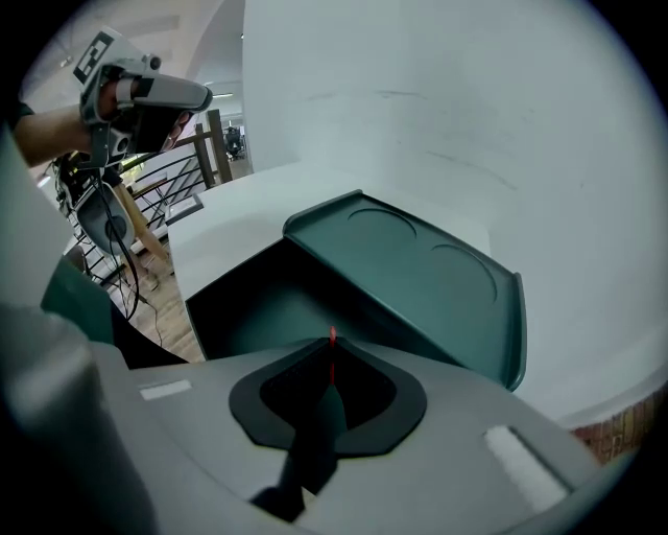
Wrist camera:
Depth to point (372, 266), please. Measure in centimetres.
Point (372, 266) sits about 13.9 centimetres away.
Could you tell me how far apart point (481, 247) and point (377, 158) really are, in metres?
That's roughly 0.414 metres.
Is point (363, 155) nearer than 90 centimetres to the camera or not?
Yes
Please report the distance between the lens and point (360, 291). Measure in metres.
Maybe 0.124 metres.
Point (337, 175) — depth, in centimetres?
Somewhere near 54.0 centimetres.
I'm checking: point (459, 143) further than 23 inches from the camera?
No
